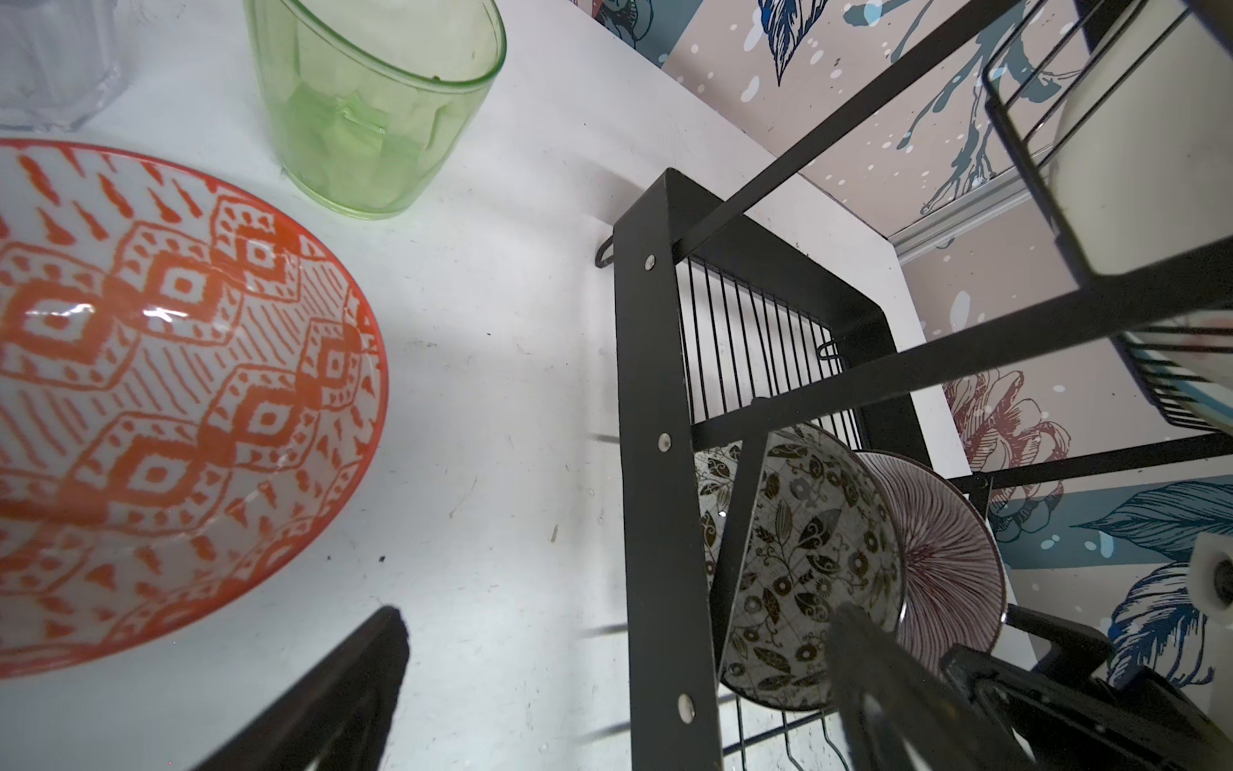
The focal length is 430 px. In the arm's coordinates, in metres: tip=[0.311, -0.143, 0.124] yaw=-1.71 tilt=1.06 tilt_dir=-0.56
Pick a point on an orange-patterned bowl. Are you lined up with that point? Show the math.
Orange-patterned bowl: at (194, 387)
Spot straight below the gripper: (444, 619)
Gap right in the picture ~ -0.097 m
Gap up in the picture ~ 0.067 m
Picture right, in the arm's axes = (cos(yaw), sin(yaw)) = (cos(-1.71), sin(-1.71)) = (-0.139, -0.990)
Picture up, in the arm's axes = (-sin(yaw), cos(yaw)) = (0.990, -0.139)
Move = gap right * picture right + gap up * picture up = -0.097 * (-0.139, -0.990) + 0.067 * (0.990, -0.139) = (0.080, 0.087) m
New position = tip + move = (0.311, -0.143) + (0.080, 0.087) = (0.391, -0.056) m
Distance to move = sqrt(0.080**2 + 0.087**2) = 0.118 m
Lined up (within 0.02 m)? 0.118 >= 0.02, so no
